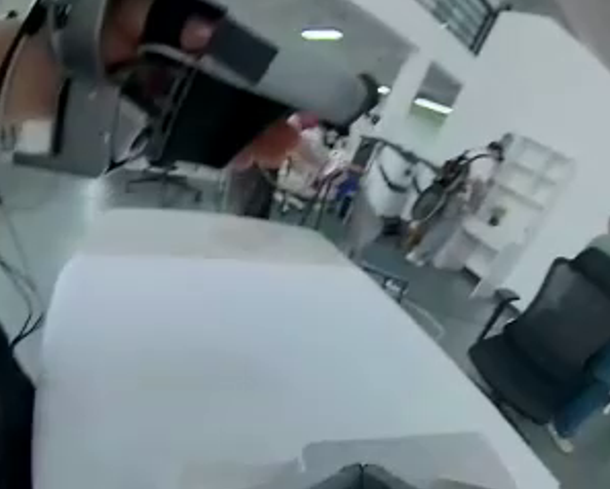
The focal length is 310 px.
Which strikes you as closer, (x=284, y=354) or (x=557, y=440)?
(x=284, y=354)

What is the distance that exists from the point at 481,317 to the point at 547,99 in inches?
106.77

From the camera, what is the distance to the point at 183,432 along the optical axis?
273 millimetres

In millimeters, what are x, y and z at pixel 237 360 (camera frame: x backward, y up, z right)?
(-385, -147, -92)

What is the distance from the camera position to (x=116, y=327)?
1.214 ft

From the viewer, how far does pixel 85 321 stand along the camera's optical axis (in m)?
0.361

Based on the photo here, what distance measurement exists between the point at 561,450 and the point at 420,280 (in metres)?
2.090

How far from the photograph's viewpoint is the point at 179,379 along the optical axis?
13.05 inches

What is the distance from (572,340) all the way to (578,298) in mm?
226

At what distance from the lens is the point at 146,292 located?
45.1cm

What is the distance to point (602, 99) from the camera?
2.380 meters

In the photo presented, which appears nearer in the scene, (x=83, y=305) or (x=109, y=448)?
(x=109, y=448)

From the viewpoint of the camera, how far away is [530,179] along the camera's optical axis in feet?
10.079

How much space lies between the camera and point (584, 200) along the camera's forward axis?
256.3 centimetres

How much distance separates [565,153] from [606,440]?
3022mm

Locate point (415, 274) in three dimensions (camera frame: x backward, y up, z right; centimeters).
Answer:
(-320.8, -29.8, 119.6)

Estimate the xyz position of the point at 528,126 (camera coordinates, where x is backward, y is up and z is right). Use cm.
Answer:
(-310.2, 154.6, 255.1)

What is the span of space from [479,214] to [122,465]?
4174mm

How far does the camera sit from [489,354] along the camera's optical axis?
4.168 ft

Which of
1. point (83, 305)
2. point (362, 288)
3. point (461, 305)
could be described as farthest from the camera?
point (461, 305)

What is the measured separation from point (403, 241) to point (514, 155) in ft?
5.742

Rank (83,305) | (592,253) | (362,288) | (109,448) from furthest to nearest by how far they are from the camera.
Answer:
(592,253) → (362,288) → (83,305) → (109,448)

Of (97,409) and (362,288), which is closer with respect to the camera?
(97,409)
